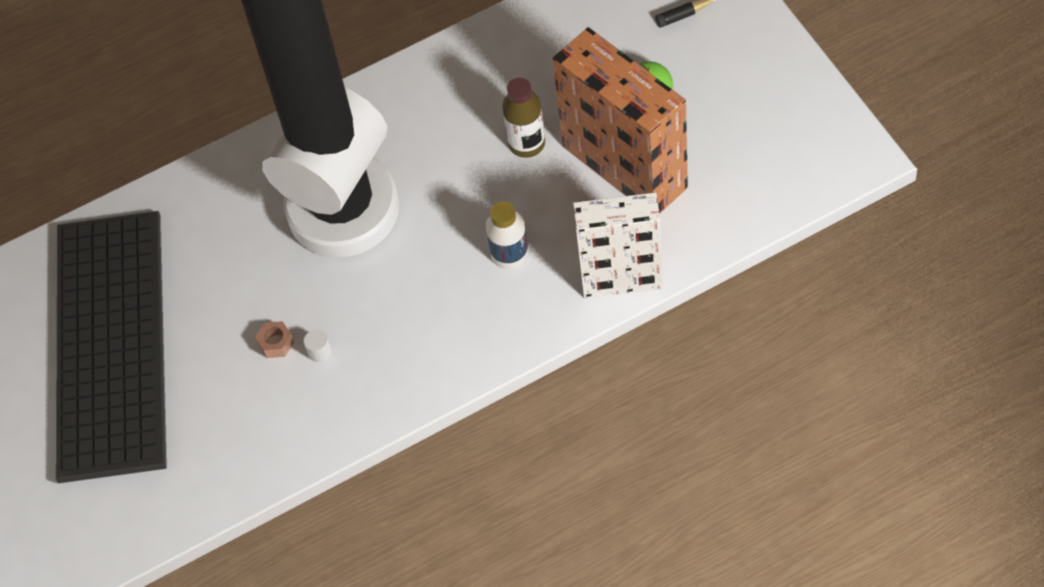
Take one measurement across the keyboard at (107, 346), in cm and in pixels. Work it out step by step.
True span: about 13.1 cm
Endpoints: (56, 348), (163, 345)
Span in the image = sqrt((163 - 56)^2 + (348 - 345)^2) = 107 px
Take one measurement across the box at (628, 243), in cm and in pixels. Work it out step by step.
True span: about 9.7 cm
Endpoints: (578, 250), (661, 240)
Span in the image = sqrt((661 - 578)^2 + (250 - 240)^2) = 84 px
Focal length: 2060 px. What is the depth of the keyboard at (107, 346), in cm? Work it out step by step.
Distance = focal length * true span / span in the image = 2060 * 13.1 / 107 = 252.2 cm
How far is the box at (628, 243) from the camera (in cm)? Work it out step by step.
Distance = focal length * true span / span in the image = 2060 * 9.7 / 84 = 237.9 cm
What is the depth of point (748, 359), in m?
3.215
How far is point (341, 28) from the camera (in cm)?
360.3
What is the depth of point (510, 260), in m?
2.510
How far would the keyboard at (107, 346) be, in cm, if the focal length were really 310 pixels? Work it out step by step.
Distance = focal length * true span / span in the image = 310 * 13.1 / 107 = 38.0 cm
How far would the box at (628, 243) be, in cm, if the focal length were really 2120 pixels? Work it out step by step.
Distance = focal length * true span / span in the image = 2120 * 9.7 / 84 = 244.8 cm
